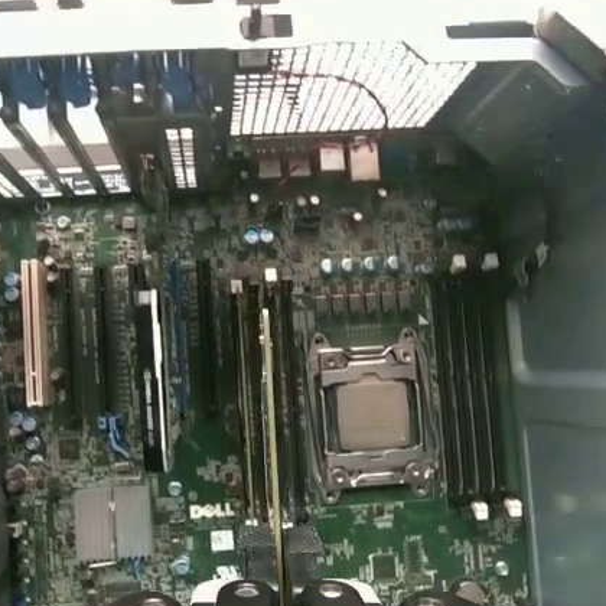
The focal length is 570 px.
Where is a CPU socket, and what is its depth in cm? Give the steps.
Pixel: (367, 401)
Endpoints: (365, 346), (378, 485)
Apparent size = sqrt((378 - 365)^2 + (485 - 346)^2) = 140 px
Physical size ≈ 8.4 cm
Distance from the camera = focal length * physical size / apparent size = 570 * 8.4 / 140 = 34.2 cm
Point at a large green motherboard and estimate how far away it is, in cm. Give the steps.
Pixel: (104, 527)
Endpoints: (9, 431), (502, 390)
Apparent size = sqrt((502 - 9)^2 + (431 - 390)^2) = 495 px
Physical size ≈ 29.8 cm
Distance from the camera = focal length * physical size / apparent size = 570 * 29.8 / 495 = 34.3 cm
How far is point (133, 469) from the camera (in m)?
0.340
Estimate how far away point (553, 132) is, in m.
0.272
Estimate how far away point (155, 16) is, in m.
0.205
